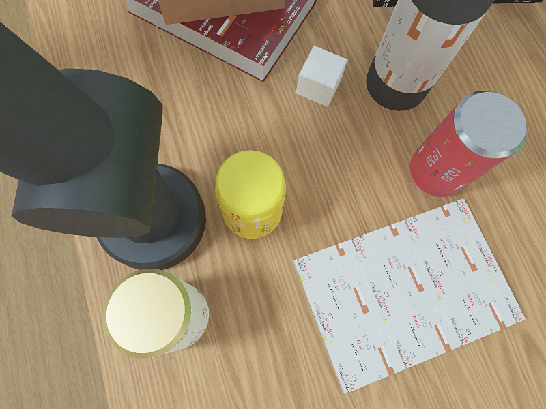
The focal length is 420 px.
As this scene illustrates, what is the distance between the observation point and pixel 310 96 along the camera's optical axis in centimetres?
49.4

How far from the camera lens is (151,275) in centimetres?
31.9

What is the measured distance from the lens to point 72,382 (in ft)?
3.27

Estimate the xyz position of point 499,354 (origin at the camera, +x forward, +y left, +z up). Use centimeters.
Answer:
(42.7, -23.2, -15.3)

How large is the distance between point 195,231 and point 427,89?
0.30 metres

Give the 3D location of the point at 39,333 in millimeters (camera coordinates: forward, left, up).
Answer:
(1024, 574, -318)

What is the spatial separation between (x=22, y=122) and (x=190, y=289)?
0.19 meters

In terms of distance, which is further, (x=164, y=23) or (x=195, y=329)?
(x=164, y=23)

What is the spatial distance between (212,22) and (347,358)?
402mm

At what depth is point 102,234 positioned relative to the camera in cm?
30.5

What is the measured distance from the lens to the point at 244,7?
48.3cm

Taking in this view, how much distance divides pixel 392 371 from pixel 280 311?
0.407 ft

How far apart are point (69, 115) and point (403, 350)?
0.36m

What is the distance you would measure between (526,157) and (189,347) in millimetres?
436

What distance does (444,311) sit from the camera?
0.43 metres

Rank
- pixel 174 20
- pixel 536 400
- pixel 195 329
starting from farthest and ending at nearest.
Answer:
pixel 174 20 > pixel 536 400 > pixel 195 329

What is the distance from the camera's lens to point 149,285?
0.32 meters

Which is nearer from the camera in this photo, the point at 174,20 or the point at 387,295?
the point at 387,295

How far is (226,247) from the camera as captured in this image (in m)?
0.45

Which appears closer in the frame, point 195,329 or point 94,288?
point 195,329

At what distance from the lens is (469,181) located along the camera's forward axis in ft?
1.38

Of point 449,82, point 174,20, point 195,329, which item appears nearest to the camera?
point 195,329

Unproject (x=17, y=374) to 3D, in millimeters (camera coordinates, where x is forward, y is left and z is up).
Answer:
(997, 611, -407)
